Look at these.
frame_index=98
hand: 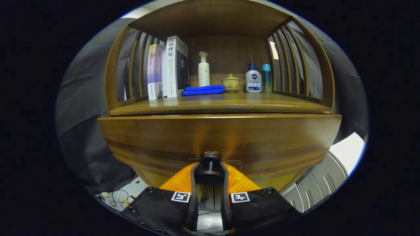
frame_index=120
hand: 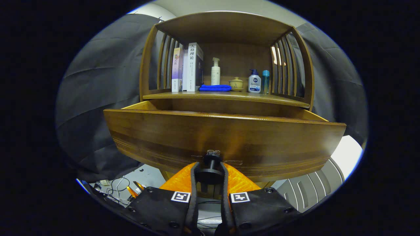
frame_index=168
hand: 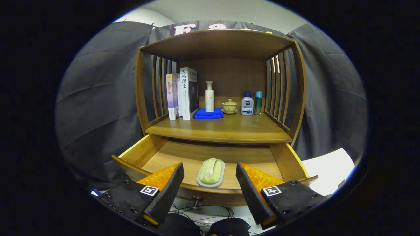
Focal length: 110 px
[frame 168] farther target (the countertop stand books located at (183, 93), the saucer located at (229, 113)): The saucer
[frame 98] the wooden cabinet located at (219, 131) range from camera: 13.8 cm
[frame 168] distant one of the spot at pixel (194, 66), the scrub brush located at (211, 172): The spot at pixel (194, 66)
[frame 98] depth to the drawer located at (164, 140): 15.4 cm
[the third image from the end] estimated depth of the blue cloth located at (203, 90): 32.8 cm
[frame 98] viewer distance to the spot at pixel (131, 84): 25.6 cm
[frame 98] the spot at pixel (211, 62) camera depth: 42.9 cm
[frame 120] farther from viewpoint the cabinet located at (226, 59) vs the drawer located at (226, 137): The cabinet
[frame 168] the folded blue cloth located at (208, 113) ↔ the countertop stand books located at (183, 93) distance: 15.6 cm
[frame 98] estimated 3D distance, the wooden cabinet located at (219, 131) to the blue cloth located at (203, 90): 23.4 cm
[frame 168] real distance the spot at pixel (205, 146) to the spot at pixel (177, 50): 51.4 cm
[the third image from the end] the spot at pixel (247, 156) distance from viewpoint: 14.6 cm
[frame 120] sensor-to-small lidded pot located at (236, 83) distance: 47.7 cm
